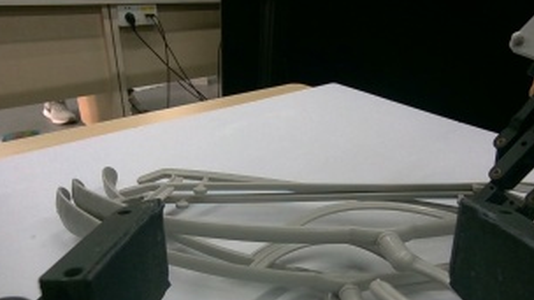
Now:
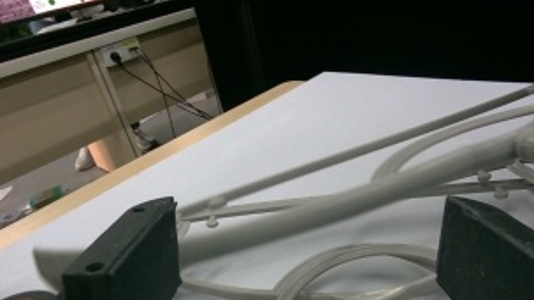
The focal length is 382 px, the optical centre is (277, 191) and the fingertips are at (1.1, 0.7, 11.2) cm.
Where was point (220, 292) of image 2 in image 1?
[200, 245]
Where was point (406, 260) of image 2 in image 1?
[375, 253]
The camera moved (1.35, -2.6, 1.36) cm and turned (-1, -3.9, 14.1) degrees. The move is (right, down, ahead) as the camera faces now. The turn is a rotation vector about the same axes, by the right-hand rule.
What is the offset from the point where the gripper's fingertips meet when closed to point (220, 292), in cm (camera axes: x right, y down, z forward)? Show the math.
Match in image 1: (200, 245)
Lens distortion: small
Corrected for the turn = (200, 245) rotated by (1, 3.9, -14.1) degrees = (241, 252)
Disparity in y = 252 - 292 = -40 px
Pixels from centre = 252 - 191 = 61 px
Depth = (focal length * move down - pixels from centre * move ahead) / disparity = (382 * (-2.6) - 61 * 1.36) / (-40) = (-993.2 - 82.96) / (-40) = -1076.16 / (-40) = 26.9 cm
Right of the camera = (x - centre x) * depth / focal length = (220 - 277) * 26.9 / 382 = -4.0 cm
Down from the camera = (y - centre y) * depth / focal length = (292 - 191) * 26.9 / 382 = 7.1 cm
From the fingertips = (right, down, depth) - fingertips = (-4.0, 7.1, 26.9) - (1.1, 0.7, 11.2) = (-5.1, 6.4, 15.7) cm
Would closing now pinch that exact spot? no
